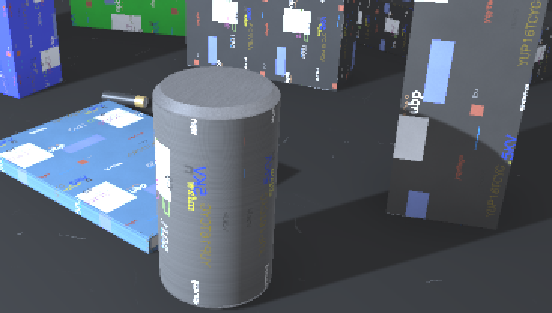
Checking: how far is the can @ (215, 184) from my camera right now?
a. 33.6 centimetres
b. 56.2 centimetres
a

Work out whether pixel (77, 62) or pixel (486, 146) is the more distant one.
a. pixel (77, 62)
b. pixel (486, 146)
a

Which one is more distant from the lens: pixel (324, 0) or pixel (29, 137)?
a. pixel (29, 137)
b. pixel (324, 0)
b

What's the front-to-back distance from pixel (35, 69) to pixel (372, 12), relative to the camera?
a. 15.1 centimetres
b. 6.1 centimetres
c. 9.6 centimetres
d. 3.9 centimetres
a

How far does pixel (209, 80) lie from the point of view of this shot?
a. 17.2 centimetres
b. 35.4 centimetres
b

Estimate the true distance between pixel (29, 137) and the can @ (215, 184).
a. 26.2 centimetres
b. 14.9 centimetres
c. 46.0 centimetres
a

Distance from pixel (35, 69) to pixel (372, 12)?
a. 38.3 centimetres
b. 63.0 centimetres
a

